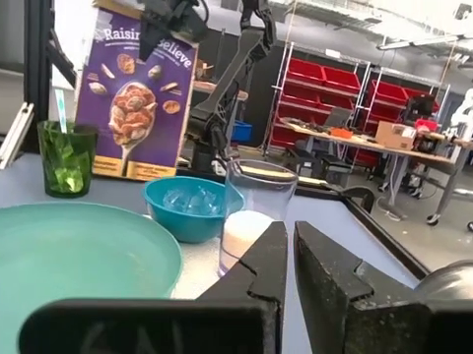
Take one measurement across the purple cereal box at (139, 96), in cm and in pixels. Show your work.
True size ~ 18.5 cm
Opposite edges: (81, 87), (188, 105)
Size in the image = sqrt((188 - 81)**2 + (105 - 87)**2) = 109 px
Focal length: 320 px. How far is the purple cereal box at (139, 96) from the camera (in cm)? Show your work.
Distance = focal length * true size / size in the image = 320 * 18.5 / 109 = 54.3 cm
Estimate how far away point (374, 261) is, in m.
0.52
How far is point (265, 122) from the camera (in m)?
3.86
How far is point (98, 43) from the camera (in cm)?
53.4
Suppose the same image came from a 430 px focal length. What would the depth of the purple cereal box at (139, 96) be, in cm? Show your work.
Distance = focal length * true size / size in the image = 430 * 18.5 / 109 = 73.0 cm
